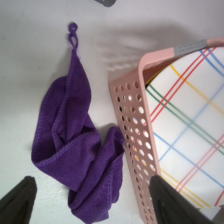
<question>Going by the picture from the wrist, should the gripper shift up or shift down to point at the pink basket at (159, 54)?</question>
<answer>up</answer>
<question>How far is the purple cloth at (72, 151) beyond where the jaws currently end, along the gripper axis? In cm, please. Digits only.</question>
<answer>6.2</answer>
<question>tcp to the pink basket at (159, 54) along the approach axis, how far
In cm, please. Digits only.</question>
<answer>10.0</answer>
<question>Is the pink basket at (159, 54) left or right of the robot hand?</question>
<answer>right</answer>
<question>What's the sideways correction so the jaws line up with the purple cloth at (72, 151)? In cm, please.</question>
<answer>left: 2.9</answer>
